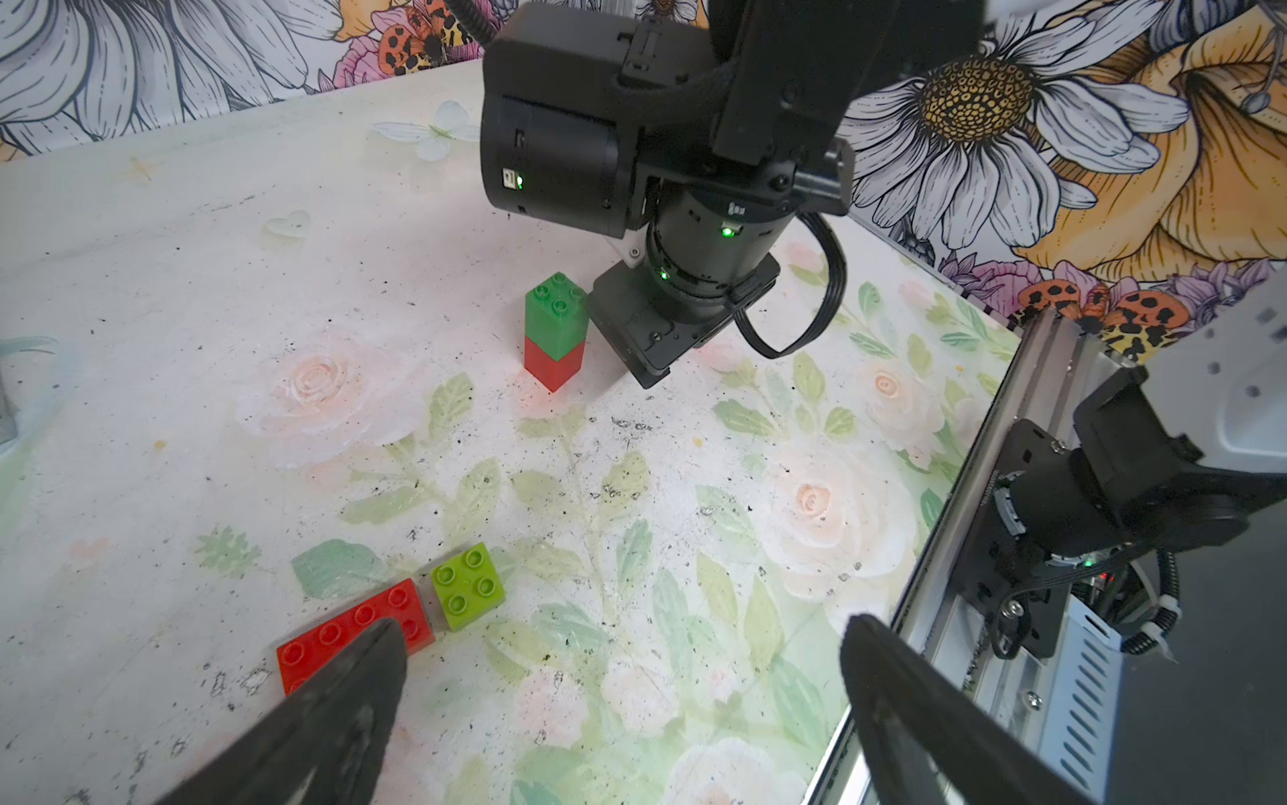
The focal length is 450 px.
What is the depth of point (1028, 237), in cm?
52.0
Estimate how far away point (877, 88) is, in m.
0.13
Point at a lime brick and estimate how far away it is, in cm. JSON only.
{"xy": [467, 588], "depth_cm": 24.3}
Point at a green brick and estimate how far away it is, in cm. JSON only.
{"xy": [554, 310], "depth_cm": 28.8}
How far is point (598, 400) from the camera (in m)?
0.34
